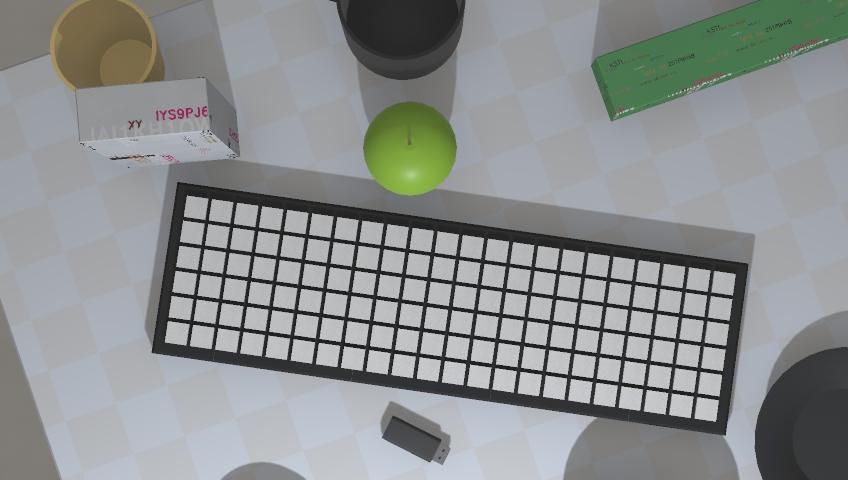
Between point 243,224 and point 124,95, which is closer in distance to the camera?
point 124,95

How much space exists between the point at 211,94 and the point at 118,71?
174 millimetres

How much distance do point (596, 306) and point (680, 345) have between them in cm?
6.9

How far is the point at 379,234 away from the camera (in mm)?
1215

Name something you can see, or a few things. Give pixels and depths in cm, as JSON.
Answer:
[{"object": "box", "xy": [158, 122], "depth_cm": 106.3}, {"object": "keyboard", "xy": [450, 308], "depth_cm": 121.5}]

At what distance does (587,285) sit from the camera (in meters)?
1.212

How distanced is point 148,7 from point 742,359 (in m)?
1.028

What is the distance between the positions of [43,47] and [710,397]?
1090 millimetres

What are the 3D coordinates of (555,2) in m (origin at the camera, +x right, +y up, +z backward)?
(0.101, 0.182, -1.240)

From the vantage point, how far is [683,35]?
1.199 meters

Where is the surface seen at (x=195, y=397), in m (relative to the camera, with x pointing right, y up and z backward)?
(-0.173, -0.119, -1.226)

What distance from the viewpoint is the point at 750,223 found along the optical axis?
123.2 cm

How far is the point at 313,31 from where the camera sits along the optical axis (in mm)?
1240

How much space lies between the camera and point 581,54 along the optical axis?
123.8 cm

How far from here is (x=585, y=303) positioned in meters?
1.215

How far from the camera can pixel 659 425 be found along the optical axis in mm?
1212

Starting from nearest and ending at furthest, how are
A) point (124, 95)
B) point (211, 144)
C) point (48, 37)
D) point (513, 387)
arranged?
1. point (124, 95)
2. point (211, 144)
3. point (513, 387)
4. point (48, 37)

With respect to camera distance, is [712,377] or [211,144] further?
[712,377]
